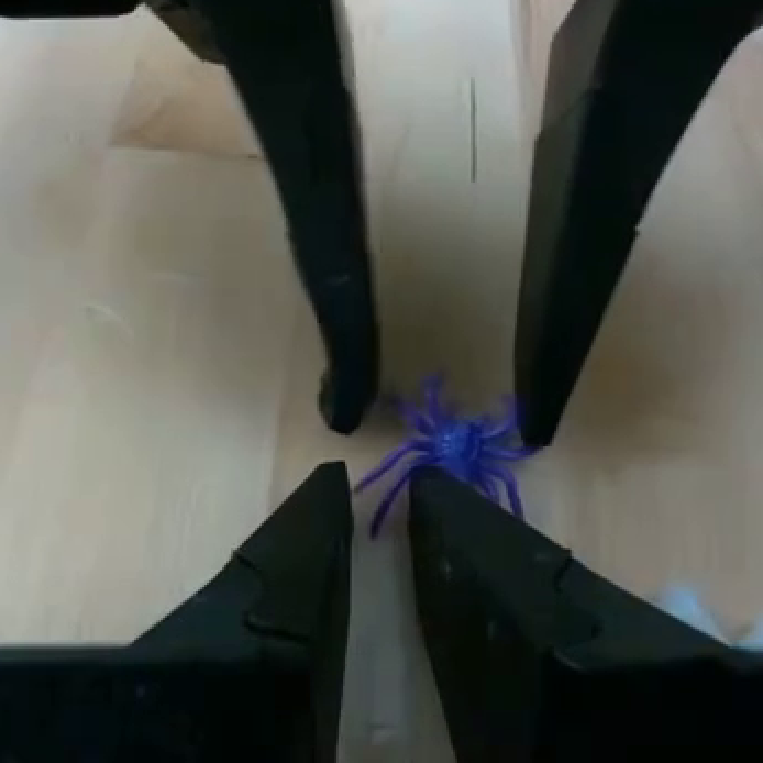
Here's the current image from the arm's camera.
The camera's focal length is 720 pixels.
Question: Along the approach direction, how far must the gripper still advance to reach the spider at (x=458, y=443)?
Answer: To be level with the spider at (x=458, y=443), the gripper must still advance 0.9 cm.

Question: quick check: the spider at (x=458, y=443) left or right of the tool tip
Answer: Measured against the claw, the spider at (x=458, y=443) lies right.

